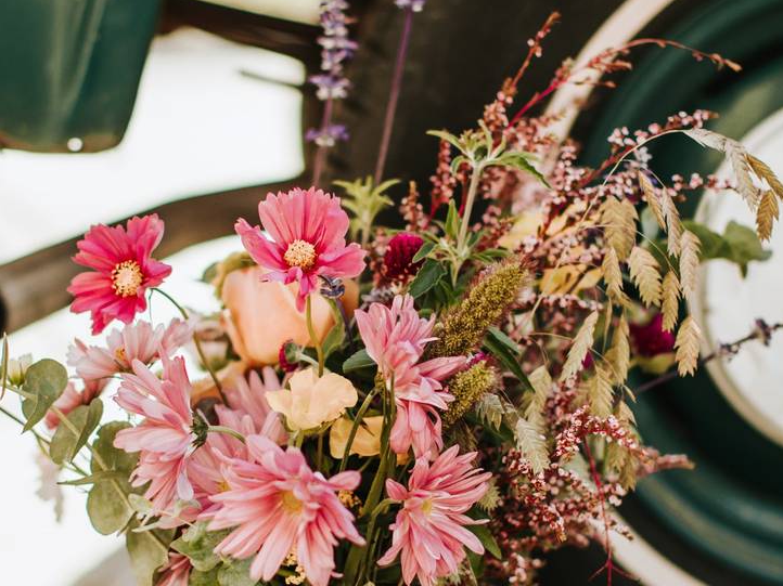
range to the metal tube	953 mm
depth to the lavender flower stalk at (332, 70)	700 mm
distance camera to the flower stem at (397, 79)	718 mm
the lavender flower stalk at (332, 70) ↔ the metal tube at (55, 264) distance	341 mm
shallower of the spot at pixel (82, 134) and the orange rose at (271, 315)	the orange rose at (271, 315)
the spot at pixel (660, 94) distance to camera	827 mm
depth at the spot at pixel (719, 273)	797 mm
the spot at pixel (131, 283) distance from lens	579 mm
